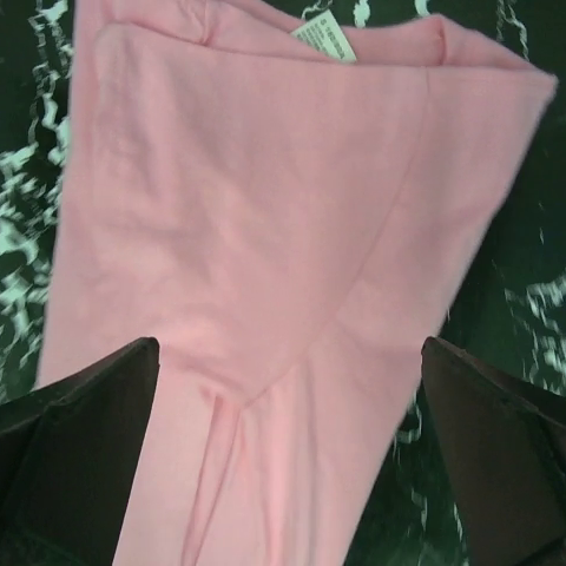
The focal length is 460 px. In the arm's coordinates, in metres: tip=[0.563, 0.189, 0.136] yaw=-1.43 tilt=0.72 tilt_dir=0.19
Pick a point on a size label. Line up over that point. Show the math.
Size label: at (321, 32)
Where the gripper would land: (299, 291)
Error right in the picture ≈ 0.012 m
Error up in the picture ≈ 0.138 m
Picture right, in the arm's axes = (cos(yaw), sin(yaw)) = (cos(-1.43), sin(-1.43)) = (0.140, -0.990)
Picture up, in the arm's axes = (-sin(yaw), cos(yaw)) = (0.990, 0.140)
Move = error right × picture right + error up × picture up = 0.012 × (0.140, -0.990) + 0.138 × (0.990, 0.140) = (0.138, 0.007) m
Target = tip + move = (0.563, 0.189) + (0.138, 0.007) = (0.701, 0.196) m
Distance to move = √(0.138² + 0.007²) = 0.138 m
Lined up before the move (within 0.02 m)? 0.138 ≥ 0.02, so no
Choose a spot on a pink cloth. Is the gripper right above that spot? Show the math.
Pink cloth: at (297, 199)
Where the gripper would land: (299, 291)
Error right in the picture ≈ -0.001 m
Error up in the picture ≈ 0.052 m
Picture right, in the arm's axes = (cos(yaw), sin(yaw)) = (cos(-1.43), sin(-1.43)) = (0.140, -0.990)
Picture up, in the arm's axes = (-sin(yaw), cos(yaw)) = (0.990, 0.140)
Move = error right × picture right + error up × picture up = -0.001 × (0.140, -0.990) + 0.052 × (0.990, 0.140) = (0.051, 0.008) m
Target = tip + move = (0.563, 0.189) + (0.051, 0.008) = (0.614, 0.197) m
Distance to move = √(0.051² + 0.008²) = 0.052 m
Lined up (within 0.02 m)? 0.052 ≥ 0.02, so no
